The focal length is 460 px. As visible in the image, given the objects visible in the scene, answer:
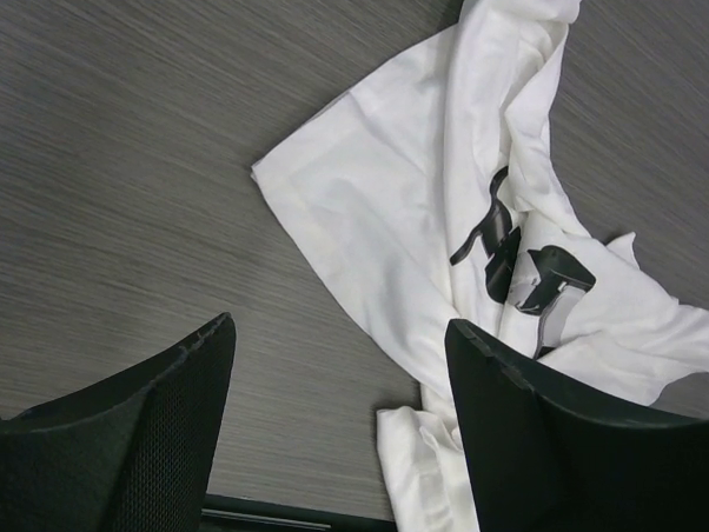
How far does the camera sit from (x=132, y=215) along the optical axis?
0.282m

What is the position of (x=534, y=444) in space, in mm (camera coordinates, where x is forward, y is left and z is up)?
(82, -32, -32)

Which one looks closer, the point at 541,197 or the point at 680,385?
the point at 541,197

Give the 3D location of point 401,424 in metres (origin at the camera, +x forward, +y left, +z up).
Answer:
(0.364, -0.037, -0.125)

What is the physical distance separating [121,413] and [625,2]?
1.777 ft

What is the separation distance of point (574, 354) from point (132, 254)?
1.276 ft

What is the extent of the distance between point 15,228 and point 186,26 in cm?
15.7

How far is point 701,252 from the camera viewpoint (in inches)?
20.36

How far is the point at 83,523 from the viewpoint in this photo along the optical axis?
6.5cm

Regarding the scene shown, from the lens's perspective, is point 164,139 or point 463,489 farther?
point 463,489

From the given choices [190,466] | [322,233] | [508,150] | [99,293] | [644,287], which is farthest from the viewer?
[644,287]

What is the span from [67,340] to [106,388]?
0.226 meters

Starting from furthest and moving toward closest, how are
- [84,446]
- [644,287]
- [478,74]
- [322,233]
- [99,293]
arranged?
1. [644,287]
2. [478,74]
3. [322,233]
4. [99,293]
5. [84,446]

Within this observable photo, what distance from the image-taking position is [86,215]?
0.272 m

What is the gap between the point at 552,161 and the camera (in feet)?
1.364

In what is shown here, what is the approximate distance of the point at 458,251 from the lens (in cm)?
35.7

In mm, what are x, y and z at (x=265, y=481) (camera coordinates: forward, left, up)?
(332, 64, -156)

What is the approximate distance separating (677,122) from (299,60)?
16.22 inches

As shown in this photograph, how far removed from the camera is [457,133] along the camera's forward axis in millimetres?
344

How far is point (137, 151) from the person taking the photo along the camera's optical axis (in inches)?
11.01

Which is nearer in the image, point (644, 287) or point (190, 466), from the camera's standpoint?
point (190, 466)

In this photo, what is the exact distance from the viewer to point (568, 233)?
0.376 m

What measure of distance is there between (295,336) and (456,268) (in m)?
0.136
